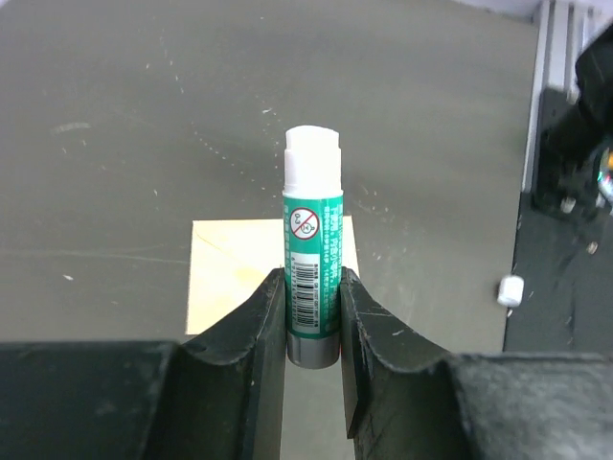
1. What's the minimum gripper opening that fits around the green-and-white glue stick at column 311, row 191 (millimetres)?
18 mm.
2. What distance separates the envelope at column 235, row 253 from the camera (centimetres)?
36.6 cm.
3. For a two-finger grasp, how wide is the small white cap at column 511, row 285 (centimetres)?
2.1 cm.
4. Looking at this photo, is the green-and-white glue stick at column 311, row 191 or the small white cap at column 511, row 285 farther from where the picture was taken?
The small white cap.
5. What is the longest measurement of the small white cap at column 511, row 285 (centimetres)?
3.2 cm.
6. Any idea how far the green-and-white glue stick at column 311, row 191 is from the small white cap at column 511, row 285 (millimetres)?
323 mm.
